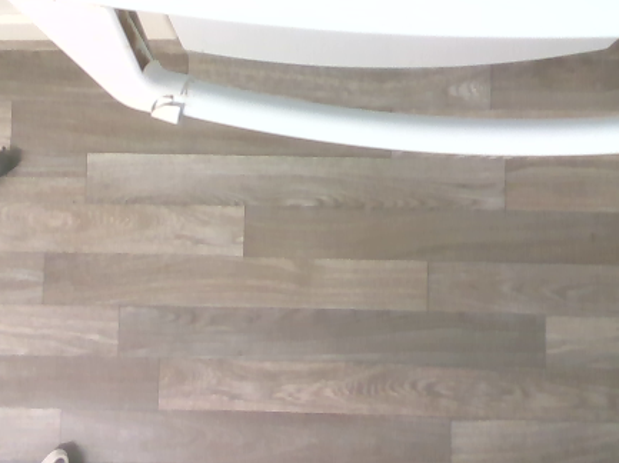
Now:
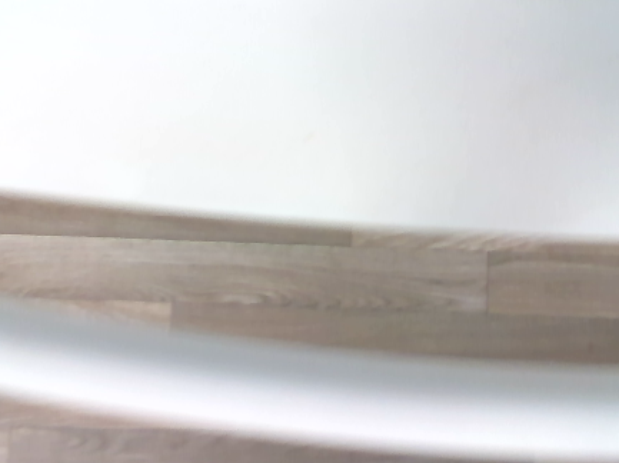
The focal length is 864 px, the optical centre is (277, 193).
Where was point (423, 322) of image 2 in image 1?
[452, 218]
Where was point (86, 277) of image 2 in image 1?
[174, 187]
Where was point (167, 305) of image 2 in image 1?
[241, 208]
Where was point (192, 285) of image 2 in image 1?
[260, 191]
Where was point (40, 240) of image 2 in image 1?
[136, 157]
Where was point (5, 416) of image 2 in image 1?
[113, 298]
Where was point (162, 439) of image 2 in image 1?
[240, 315]
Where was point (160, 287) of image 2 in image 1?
[234, 194]
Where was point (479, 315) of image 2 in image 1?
[499, 212]
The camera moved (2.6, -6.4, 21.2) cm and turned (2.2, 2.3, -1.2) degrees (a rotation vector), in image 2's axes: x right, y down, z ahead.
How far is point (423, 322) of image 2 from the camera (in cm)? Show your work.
Same point in image 1: (452, 218)
Lens distortion: small
Corrected for the turn = (452, 218) rotated by (-2.2, -2.3, 1.2) degrees = (416, 254)
Shift in y = 254 - 322 = -68 px
Pixels from centre = 254 - 193 = 61 px
Depth = (focal length * move down - pixels from centre * move ahead) / shift = (864 * (-6.4) - 61 * 21.2) / (-68) = (-5529.6 - 1293.2) / (-68) = -6822.8 / (-68) = 100.3 cm
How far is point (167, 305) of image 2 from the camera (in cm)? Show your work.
Same point in image 1: (241, 208)
Lens distortion: small
Corrected for the turn = (241, 208) rotated by (-2.2, -2.3, 1.2) degrees = (205, 240)
Shift in y = 240 - 305 = -65 px
Pixels from centre = 240 - 193 = 47 px
Depth = (focal length * move down - pixels from centre * move ahead) / shift = (864 * (-6.4) - 47 * 21.2) / (-65) = (-5529.6 - 996.4) / (-65) = -6526 / (-65) = 100.4 cm
